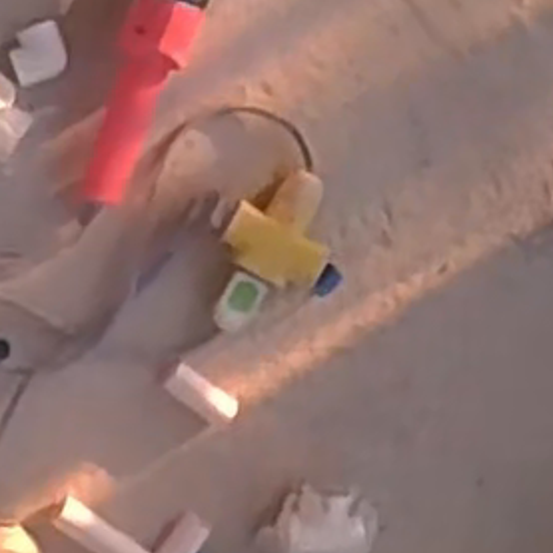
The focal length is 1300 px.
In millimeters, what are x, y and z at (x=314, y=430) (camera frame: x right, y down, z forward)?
(30, 126, 1083)

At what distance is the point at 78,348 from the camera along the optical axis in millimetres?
1013

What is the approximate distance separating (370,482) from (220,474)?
0.419ft

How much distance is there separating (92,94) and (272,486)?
0.350 meters

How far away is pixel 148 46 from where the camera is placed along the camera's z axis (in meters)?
0.945

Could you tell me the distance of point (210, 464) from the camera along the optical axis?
3.481 ft

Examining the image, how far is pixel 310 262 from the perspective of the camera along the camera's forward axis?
3.374 feet

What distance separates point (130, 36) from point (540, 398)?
1.523 feet

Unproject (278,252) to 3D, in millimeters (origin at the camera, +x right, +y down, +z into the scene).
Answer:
(1, -19, 1023)

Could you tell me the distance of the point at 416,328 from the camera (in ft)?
3.579

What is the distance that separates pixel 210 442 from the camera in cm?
105.8

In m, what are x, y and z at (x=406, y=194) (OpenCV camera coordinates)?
(0.106, -0.067, 1.074)

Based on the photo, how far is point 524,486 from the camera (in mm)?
1130

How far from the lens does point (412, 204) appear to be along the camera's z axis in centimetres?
107.5

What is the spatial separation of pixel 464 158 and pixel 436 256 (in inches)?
3.29

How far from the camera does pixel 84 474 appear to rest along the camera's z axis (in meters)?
1.034

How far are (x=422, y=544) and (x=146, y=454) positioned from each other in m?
0.247

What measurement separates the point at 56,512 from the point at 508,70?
0.512 m
